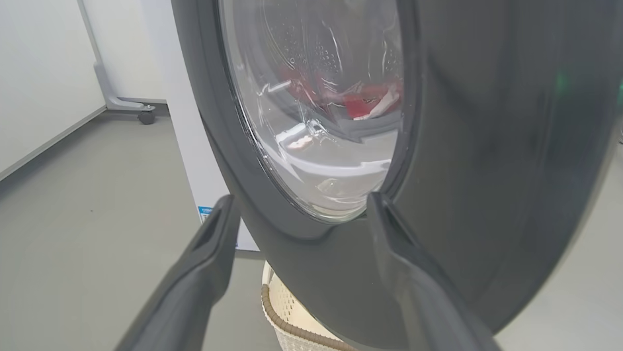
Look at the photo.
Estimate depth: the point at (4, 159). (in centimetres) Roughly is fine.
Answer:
Looks like 79 centimetres.
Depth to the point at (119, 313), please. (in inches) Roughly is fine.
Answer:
Roughly 22 inches from the viewpoint.
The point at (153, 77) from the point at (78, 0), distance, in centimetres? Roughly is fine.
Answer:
Just about 31 centimetres.
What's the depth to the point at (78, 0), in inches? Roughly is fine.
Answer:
Looks like 37 inches.
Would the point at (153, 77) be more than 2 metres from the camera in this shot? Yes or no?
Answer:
no
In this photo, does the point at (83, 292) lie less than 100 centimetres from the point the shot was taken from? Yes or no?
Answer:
yes
